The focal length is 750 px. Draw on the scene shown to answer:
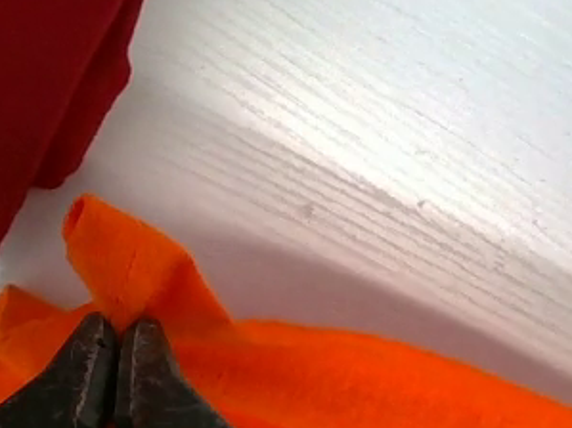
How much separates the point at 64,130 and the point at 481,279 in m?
0.124

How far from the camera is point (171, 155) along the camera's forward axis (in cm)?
20.2

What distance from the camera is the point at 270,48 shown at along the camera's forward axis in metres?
0.202

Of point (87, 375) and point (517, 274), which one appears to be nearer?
point (87, 375)

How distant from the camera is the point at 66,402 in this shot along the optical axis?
93 millimetres

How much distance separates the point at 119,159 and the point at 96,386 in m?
0.105

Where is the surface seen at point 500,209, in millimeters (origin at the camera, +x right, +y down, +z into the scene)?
(58, -1, 221)

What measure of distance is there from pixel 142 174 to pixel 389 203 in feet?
0.224

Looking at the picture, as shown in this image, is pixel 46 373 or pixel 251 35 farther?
pixel 251 35

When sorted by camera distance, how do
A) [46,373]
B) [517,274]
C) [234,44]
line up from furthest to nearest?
1. [517,274]
2. [234,44]
3. [46,373]

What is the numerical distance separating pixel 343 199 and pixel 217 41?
5.5cm

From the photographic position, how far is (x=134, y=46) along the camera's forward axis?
7.69 inches

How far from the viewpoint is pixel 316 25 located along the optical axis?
8.00 inches

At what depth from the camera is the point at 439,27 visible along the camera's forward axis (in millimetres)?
209

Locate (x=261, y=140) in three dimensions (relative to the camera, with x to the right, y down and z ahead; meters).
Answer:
(-0.007, -0.020, 0.206)

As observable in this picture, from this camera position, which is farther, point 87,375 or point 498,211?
point 498,211

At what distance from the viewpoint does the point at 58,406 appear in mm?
91

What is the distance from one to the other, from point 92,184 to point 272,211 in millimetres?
50

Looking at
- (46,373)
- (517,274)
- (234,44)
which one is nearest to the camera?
(46,373)

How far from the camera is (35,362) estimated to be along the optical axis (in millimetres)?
186

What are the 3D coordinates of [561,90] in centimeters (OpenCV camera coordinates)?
(7.2, -3.3, 21.8)

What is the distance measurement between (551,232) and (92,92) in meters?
0.133

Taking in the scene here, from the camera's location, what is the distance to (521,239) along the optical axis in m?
0.224
